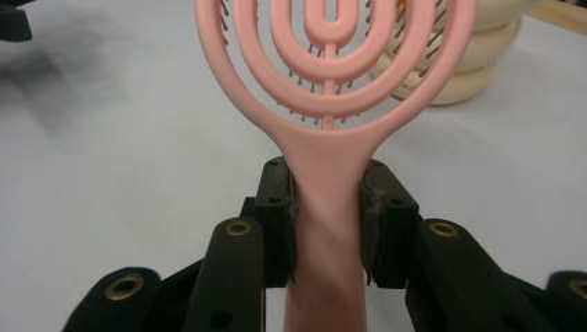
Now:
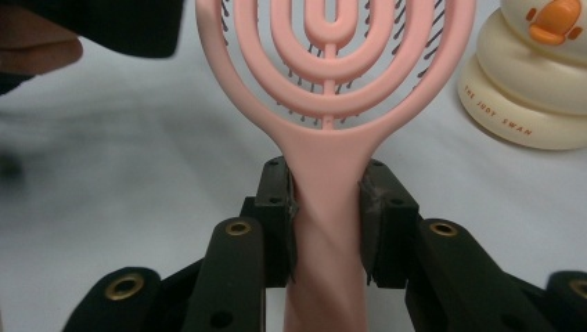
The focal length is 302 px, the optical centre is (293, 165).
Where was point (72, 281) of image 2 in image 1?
[35, 252]
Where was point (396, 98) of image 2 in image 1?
hidden
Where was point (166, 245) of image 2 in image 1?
[116, 215]
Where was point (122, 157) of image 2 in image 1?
[74, 147]
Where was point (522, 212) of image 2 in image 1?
[415, 157]
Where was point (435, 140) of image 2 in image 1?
hidden
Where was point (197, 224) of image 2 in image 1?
[142, 196]
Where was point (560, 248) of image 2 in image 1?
[441, 182]
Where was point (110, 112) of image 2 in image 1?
[61, 110]
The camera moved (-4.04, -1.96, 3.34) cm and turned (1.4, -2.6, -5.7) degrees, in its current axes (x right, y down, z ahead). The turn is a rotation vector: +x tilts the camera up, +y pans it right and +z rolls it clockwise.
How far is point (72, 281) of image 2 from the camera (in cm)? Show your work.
Match in image 1: (35, 252)
Lens distortion: small
Corrected for the turn = (35, 252) rotated by (-1.4, 2.6, 5.7) degrees = (49, 232)
Shift in y = 232 - 281 = -49 px
Pixels from centre = 232 - 165 = 67 px
Depth = (focal length * move down - pixels from centre * move ahead) / shift = (302 * (-1.96) - 67 * 3.34) / (-49) = (-591.92 - 223.78) / (-49) = -815.7 / (-49) = 16.6 cm
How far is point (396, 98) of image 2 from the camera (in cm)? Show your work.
Match in image 1: hidden, so can't triangulate
Estimated depth ≈ 24.5 cm
